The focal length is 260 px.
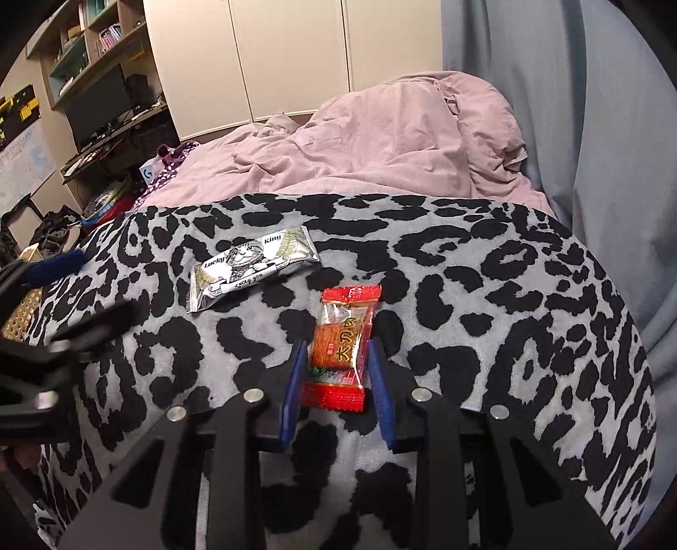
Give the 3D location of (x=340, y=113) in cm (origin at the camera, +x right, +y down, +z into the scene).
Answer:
(0.8, -47.6, 63.5)

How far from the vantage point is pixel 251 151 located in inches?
24.92

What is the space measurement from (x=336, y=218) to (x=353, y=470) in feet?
0.56

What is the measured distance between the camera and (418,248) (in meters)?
0.17

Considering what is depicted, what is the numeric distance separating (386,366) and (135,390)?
0.15 m

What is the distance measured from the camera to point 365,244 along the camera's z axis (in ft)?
0.59

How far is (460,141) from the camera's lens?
49.8cm

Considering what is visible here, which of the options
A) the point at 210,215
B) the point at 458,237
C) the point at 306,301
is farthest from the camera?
the point at 210,215

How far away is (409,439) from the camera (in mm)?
62

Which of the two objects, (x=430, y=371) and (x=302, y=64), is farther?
(x=302, y=64)

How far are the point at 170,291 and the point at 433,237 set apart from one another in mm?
199

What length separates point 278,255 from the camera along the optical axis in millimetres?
163

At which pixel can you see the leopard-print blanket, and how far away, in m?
(487, 305), 0.139 m

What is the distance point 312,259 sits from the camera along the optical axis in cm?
16.6

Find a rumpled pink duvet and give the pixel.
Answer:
(381, 144)

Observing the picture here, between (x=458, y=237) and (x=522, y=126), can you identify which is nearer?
(x=458, y=237)

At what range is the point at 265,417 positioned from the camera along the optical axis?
7.2 cm

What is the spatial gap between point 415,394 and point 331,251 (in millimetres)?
119

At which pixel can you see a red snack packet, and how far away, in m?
[341, 343], 0.127 m

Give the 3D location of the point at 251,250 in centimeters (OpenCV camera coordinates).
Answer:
(-5.8, -2.0, 16.7)
